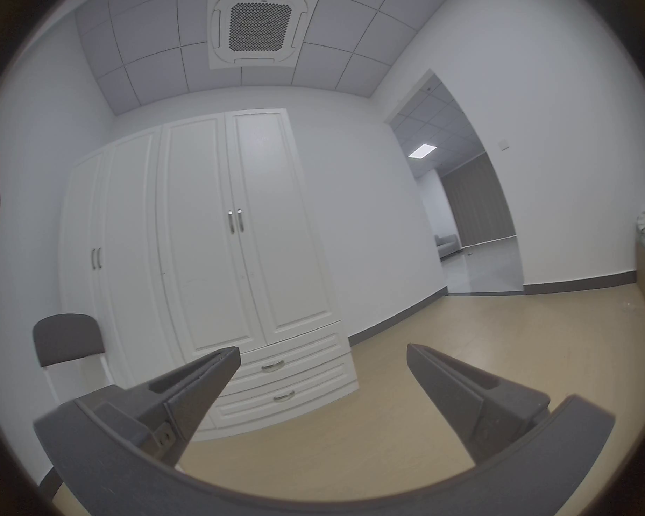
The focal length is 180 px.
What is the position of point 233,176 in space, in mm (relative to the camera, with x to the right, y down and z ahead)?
(-456, -421, 828)

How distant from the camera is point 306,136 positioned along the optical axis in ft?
5.280

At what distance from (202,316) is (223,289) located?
0.157m

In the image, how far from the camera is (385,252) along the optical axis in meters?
1.734

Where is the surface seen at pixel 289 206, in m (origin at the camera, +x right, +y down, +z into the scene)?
(-0.169, -0.264, 0.905)

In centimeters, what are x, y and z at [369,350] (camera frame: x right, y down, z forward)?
(38.3, 74.4, 133.8)

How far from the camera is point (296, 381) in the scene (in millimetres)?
786

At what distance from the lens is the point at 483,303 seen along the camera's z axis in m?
1.351

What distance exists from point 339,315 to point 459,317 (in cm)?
121.0

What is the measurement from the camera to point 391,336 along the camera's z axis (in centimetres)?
147.0

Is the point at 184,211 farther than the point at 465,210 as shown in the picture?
No

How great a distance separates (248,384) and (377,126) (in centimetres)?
290.1

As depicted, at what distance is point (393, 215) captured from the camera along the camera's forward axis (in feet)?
6.040

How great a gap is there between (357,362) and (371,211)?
4.466 feet

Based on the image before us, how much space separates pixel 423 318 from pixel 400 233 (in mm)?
902

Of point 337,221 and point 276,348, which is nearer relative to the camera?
point 276,348

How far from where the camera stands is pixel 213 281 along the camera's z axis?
0.738 metres

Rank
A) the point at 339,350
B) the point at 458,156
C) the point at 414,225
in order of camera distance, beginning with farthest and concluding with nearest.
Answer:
the point at 458,156 > the point at 414,225 > the point at 339,350

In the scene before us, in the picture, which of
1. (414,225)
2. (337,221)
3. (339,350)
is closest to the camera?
(339,350)

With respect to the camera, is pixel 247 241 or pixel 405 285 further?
pixel 405 285

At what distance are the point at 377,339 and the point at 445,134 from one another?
4749mm

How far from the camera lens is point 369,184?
1.789 meters

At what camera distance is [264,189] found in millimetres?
873
